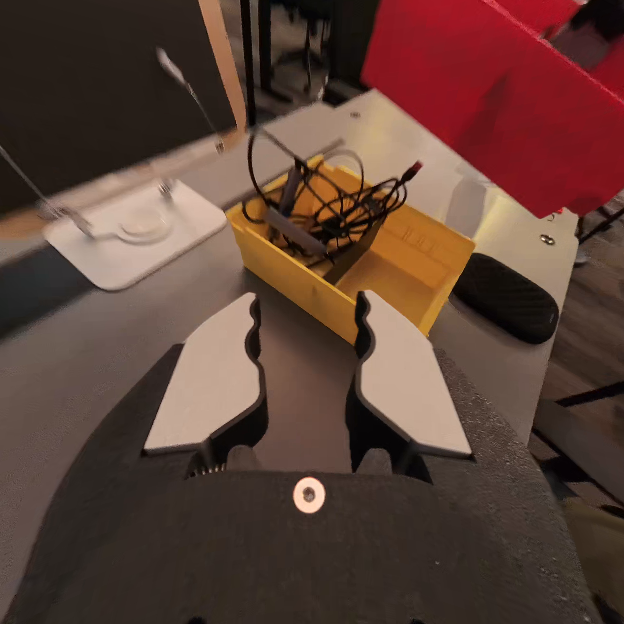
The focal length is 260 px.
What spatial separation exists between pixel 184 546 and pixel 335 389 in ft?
1.009

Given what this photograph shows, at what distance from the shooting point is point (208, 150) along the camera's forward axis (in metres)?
0.327

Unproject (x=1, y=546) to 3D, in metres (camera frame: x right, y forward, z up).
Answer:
(-0.267, 0.225, -0.202)

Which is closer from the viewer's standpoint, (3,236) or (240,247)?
(3,236)

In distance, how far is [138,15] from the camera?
0.824 feet

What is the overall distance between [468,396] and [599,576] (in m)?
0.403

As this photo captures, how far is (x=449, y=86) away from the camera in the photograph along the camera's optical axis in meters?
0.260

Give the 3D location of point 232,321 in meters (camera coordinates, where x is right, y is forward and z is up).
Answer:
(-0.031, 0.103, -0.004)

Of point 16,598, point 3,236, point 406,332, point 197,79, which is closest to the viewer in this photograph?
point 16,598

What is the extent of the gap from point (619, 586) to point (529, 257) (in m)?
0.498

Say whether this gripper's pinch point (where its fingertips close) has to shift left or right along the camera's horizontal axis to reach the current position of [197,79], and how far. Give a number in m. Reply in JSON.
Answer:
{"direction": "left", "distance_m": 0.133}

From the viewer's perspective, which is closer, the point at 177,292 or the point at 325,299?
the point at 325,299

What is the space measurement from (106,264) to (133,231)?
65 mm

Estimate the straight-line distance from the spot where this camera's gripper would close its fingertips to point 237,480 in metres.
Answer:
0.102

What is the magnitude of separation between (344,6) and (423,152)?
31.96 inches

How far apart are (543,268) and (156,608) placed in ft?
2.301

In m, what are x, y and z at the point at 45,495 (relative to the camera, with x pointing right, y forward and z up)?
(-0.251, 0.246, -0.173)

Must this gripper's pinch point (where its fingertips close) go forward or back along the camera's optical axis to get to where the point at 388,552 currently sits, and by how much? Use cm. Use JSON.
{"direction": "back", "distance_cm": 10.1}

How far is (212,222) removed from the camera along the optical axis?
1.483 feet

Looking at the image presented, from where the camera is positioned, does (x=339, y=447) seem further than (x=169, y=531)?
Yes

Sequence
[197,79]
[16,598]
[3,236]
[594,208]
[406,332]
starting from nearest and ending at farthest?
[16,598] → [406,332] → [3,236] → [594,208] → [197,79]

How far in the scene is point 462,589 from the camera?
39 mm

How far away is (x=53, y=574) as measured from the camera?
0.043 meters

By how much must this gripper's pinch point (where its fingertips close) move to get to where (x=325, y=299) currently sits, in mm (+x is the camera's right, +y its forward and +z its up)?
(18, 181, 7)

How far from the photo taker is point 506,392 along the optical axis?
37.5cm

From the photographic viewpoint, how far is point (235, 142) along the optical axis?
371 millimetres

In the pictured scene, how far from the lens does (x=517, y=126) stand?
25.1 cm
